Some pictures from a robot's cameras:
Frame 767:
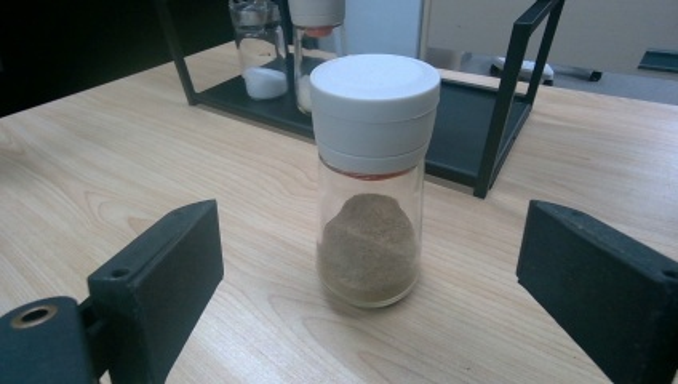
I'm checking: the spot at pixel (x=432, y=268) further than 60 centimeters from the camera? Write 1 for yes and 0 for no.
0
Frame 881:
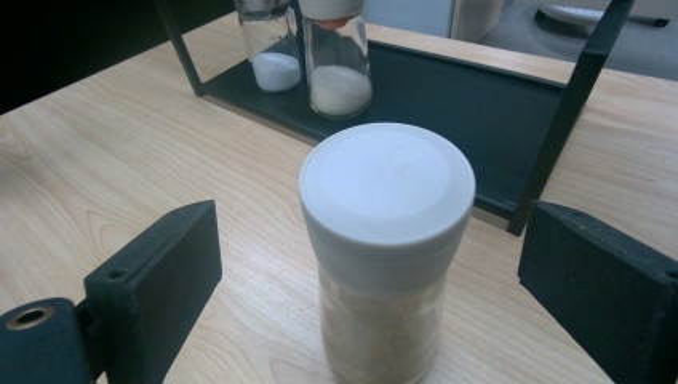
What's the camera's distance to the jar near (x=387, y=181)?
~14.0 centimeters
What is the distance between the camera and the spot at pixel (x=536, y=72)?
~46.6 centimeters
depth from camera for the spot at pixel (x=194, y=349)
~23.6 centimeters
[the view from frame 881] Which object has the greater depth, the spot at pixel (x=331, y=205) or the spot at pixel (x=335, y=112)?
the spot at pixel (x=335, y=112)
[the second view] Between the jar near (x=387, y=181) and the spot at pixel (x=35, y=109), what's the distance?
~60.7 centimeters
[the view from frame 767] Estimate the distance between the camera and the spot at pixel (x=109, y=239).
~29.2 centimeters
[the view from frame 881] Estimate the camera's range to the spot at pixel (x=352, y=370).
~20.6 centimeters
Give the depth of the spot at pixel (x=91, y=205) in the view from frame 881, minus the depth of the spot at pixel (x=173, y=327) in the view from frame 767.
27.5 centimeters
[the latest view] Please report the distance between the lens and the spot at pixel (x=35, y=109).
~51.0 centimeters
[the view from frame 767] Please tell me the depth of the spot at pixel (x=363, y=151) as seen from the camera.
~17.3 centimeters
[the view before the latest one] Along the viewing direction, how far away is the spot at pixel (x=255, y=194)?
~34.2 centimeters
